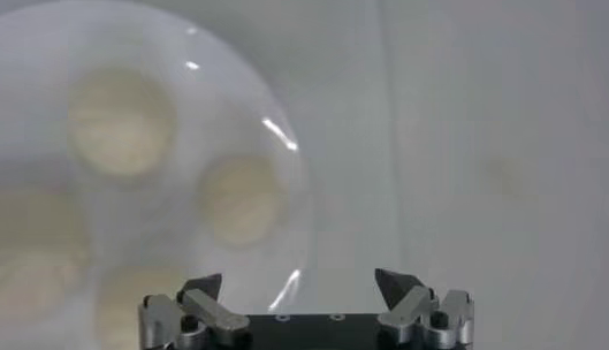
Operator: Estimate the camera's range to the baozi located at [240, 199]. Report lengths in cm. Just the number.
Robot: 35.5
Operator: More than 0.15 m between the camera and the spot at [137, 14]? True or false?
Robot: true
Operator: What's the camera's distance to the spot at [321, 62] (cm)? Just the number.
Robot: 46.4
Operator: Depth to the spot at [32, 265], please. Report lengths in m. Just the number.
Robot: 0.240
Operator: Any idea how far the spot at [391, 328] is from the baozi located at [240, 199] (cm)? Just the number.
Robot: 23.0
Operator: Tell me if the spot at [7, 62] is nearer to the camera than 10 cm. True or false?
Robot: false
